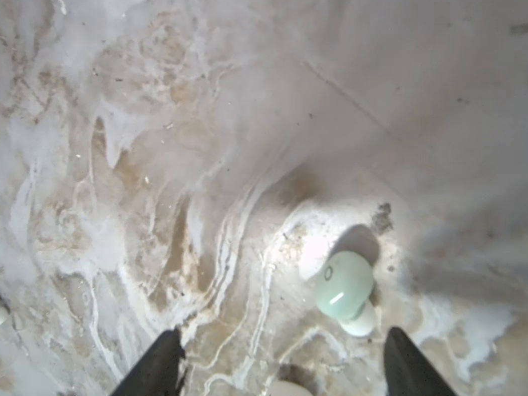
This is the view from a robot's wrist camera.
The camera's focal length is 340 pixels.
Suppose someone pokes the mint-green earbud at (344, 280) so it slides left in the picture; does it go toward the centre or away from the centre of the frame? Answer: toward the centre
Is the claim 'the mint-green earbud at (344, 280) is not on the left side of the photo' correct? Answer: yes
